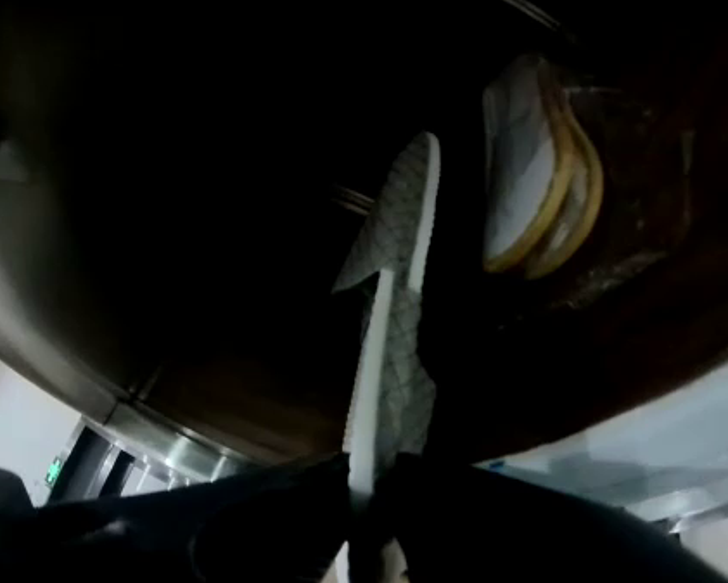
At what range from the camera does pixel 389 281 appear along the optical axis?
0.354ft

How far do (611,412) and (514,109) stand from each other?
0.520ft

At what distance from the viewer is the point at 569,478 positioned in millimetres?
52

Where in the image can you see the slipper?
(384, 338)

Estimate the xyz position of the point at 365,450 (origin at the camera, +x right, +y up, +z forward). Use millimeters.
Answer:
(0, -57, 83)

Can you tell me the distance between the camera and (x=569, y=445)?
56 mm

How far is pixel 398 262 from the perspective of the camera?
0.369 feet

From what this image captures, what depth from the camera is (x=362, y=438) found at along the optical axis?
0.085 m

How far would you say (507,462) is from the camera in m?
0.079

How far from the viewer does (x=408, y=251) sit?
113 mm

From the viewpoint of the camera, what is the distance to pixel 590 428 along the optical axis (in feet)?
0.170

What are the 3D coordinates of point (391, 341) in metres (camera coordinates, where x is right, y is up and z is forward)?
(0.011, -0.019, 0.100)

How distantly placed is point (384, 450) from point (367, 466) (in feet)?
0.034
